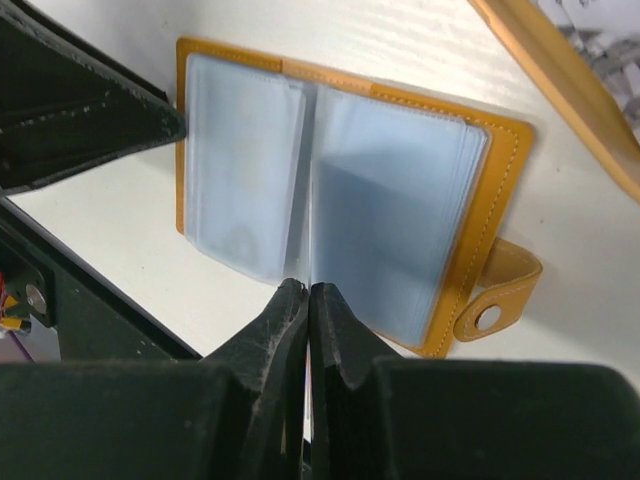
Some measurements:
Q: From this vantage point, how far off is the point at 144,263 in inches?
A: 11.4
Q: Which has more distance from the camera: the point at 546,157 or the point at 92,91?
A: point at 92,91
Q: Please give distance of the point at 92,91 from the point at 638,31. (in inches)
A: 7.2
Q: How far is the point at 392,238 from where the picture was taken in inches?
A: 6.8
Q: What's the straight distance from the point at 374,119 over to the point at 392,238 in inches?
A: 1.8
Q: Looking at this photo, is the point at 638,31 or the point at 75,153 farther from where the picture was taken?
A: point at 75,153
